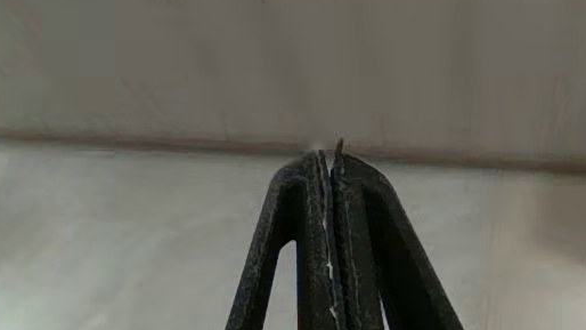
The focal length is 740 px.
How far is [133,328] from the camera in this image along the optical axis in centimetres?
121.4

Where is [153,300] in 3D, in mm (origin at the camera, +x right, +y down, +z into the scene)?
(-236, 226, 1224)

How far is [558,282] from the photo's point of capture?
1093 millimetres

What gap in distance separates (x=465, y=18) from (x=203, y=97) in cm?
44.1

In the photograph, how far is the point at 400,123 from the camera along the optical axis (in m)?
1.112

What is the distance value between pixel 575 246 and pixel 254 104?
20.38 inches

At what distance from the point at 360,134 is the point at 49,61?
0.493 m

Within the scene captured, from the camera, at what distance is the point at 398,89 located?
1.033 m

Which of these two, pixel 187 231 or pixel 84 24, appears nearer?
pixel 84 24

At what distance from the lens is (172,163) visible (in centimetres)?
131.3

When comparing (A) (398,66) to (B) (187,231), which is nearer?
(A) (398,66)

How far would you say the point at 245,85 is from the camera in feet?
3.600

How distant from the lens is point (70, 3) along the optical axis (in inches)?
39.49

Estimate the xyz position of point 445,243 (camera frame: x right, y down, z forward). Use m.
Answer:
(0.229, 0.122, 1.151)

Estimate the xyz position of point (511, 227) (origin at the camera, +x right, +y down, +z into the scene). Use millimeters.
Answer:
(324, 95, 1133)

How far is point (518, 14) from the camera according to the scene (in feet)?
2.797

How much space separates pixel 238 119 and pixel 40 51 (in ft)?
1.047

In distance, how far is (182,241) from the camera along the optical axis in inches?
49.15

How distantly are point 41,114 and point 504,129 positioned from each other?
2.562 feet

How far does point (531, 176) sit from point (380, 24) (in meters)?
0.398
